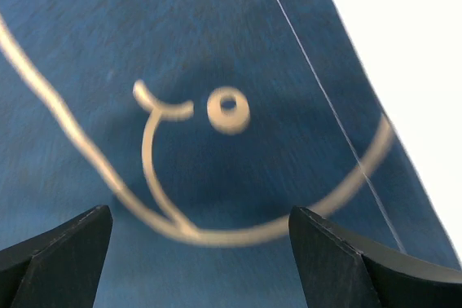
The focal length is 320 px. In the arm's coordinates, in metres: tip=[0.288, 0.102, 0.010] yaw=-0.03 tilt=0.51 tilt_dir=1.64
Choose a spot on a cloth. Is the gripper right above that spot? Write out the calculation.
Cloth: pixel (177, 303)
Spot straight below the gripper: (198, 210)
Error right in the picture ≈ -0.012 m
Error up in the picture ≈ -0.057 m
Picture right, in the arm's axes = (cos(yaw), sin(yaw)) = (cos(-0.03), sin(-0.03)) = (1.000, -0.030)
Picture up, in the arm's axes = (-sin(yaw), cos(yaw)) = (0.030, 1.000)
Move = error right × picture right + error up × picture up = -0.012 × (1.000, -0.030) + (-0.057) × (0.030, 1.000) = (-0.014, -0.057) m
New position = tip + move = (0.288, 0.102) + (-0.014, -0.057) = (0.274, 0.045) m
Length of the move = √((-0.014)² + (-0.057)²) = 0.059 m
Lined up (within 0.02 m)? 0.059 ≥ 0.02, so no
